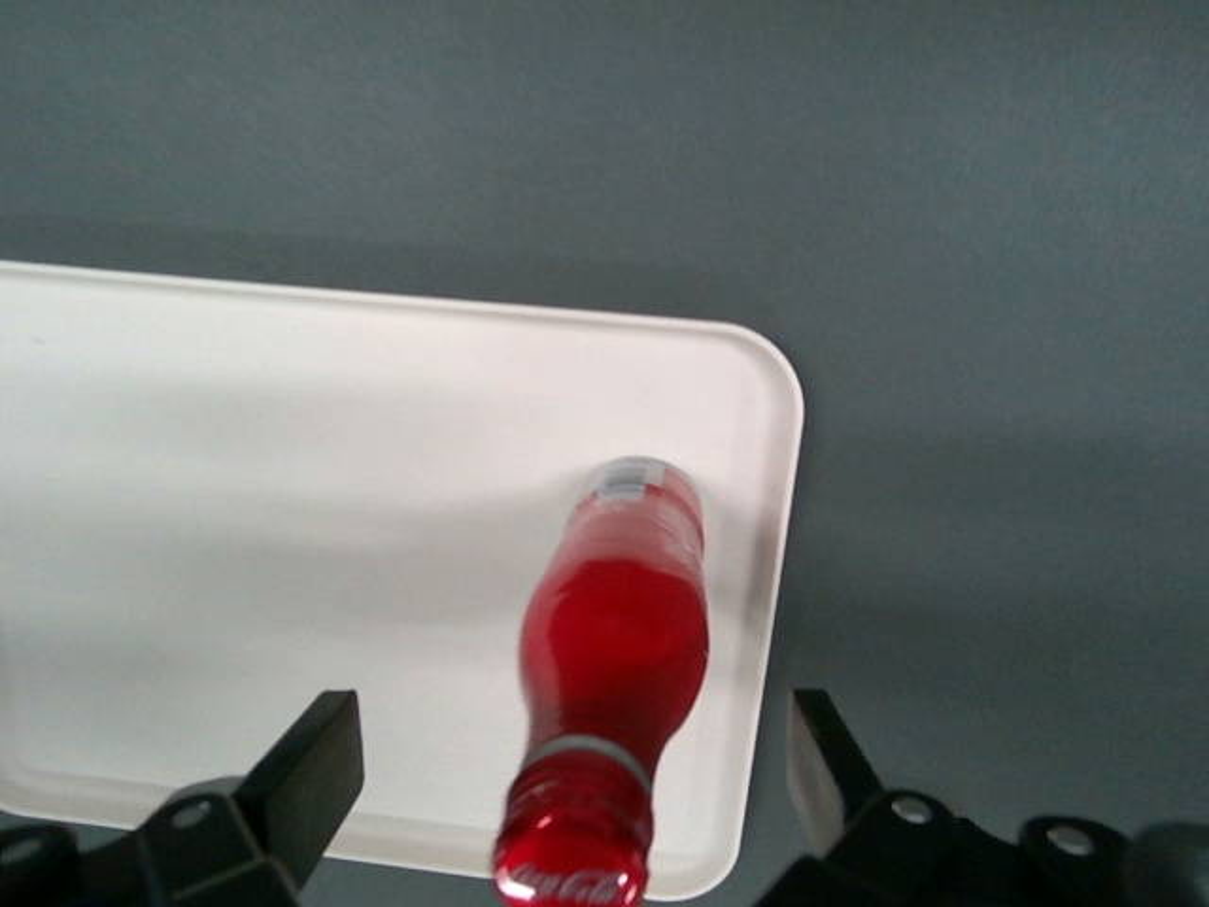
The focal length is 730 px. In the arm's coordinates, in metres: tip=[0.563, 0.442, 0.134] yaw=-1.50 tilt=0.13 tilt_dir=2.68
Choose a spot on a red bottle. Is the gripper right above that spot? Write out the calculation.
Red bottle: pixel (614, 637)
Spot straight below the gripper: (567, 704)
Gap right in the picture ≈ 0.010 m
Gap up in the picture ≈ 0.007 m
Picture right, in the arm's axes = (cos(yaw), sin(yaw)) = (cos(-1.50), sin(-1.50)) = (0.071, -0.997)
Picture up, in the arm's axes = (-sin(yaw), cos(yaw)) = (0.997, 0.071)
Move = gap right × picture right + gap up × picture up = 0.010 × (0.071, -0.997) + 0.007 × (0.997, 0.071) = (0.008, -0.009) m
New position = tip + move = (0.563, 0.442) + (0.008, -0.009) = (0.571, 0.433) m
Length of the move = √(0.008² + (-0.009)²) = 0.012 m
Lined up (within 0.02 m)? 0.012 < 0.02, so yes
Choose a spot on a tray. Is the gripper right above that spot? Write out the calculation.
Tray: pixel (278, 496)
Spot straight below the gripper: (567, 704)
Gap right in the picture ≈ -0.147 m
Gap up in the picture ≈ -0.002 m
Picture right, in the arm's axes = (cos(yaw), sin(yaw)) = (cos(-1.50), sin(-1.50)) = (0.071, -0.997)
Picture up, in the arm's axes = (-sin(yaw), cos(yaw)) = (0.997, 0.071)
Move = gap right × picture right + gap up × picture up = -0.147 × (0.071, -0.997) + (-0.002) × (0.997, 0.071) = (-0.012, 0.146) m
New position = tip + move = (0.563, 0.442) + (-0.012, 0.146) = (0.551, 0.588) m
Length of the move = √((-0.012)² + 0.146²) = 0.146 m
Lined up (within 0.02 m)? 0.146 ≥ 0.02, so no
